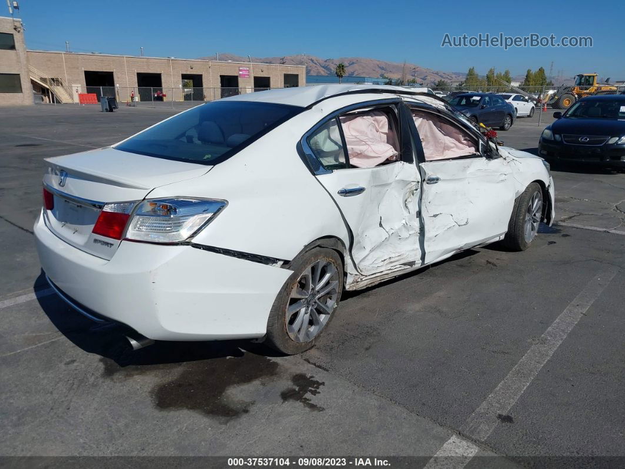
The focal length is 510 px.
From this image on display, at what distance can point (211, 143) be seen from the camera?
11.5 ft

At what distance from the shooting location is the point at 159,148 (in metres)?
3.60

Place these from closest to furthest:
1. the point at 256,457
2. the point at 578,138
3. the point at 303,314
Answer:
the point at 256,457 < the point at 303,314 < the point at 578,138

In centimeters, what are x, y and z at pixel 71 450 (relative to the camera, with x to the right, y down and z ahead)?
(-120, 108, 257)

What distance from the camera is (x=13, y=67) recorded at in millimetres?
46313

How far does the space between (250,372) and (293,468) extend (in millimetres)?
891

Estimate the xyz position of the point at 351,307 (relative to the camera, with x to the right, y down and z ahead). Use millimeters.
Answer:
(320, 606, 4266)

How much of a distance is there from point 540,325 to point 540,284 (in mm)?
948

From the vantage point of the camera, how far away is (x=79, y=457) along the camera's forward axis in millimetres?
2518

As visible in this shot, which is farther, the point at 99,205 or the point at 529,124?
the point at 529,124

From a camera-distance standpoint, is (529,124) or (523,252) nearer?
(523,252)

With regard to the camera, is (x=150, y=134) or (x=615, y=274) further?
(x=615, y=274)

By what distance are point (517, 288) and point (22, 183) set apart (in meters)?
8.24

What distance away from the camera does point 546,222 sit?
614cm

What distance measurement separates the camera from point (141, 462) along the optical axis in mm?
2488

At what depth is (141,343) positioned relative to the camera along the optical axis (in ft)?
9.36

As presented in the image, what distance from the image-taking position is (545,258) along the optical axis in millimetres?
5547

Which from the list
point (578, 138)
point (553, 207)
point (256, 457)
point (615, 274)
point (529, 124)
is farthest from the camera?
point (529, 124)

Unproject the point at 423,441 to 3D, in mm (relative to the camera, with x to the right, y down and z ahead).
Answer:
(570, 1061, 2641)

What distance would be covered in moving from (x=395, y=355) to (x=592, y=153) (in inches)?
353

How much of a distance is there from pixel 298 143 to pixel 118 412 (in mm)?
1929

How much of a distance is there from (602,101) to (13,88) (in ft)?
162

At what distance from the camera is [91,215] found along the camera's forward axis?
2.99m
